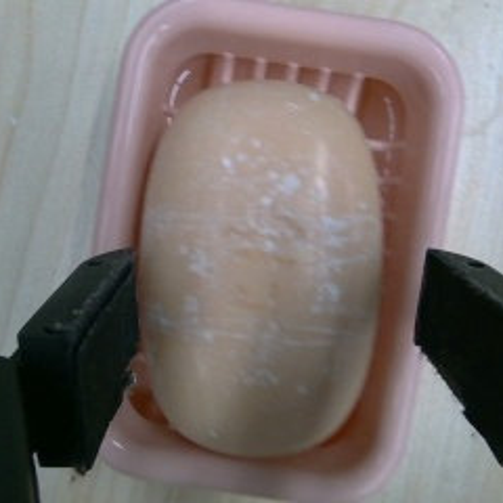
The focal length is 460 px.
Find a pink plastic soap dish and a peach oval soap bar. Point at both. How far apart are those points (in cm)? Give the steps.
Pink plastic soap dish: at (206, 42), depth ≈ 11.7 cm
Peach oval soap bar: at (258, 269), depth ≈ 9.9 cm
Gap across the image ≈ 5.9 cm
Depth gap = 11.7 - 9.9 = 1.8 cm
Straight-line distance = √(gap across the image² + depth gap²) = √(5.9² + 1.8²) = 6.2 cm
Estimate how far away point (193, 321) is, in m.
0.102
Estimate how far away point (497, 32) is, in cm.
14.0
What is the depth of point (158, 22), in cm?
11.3
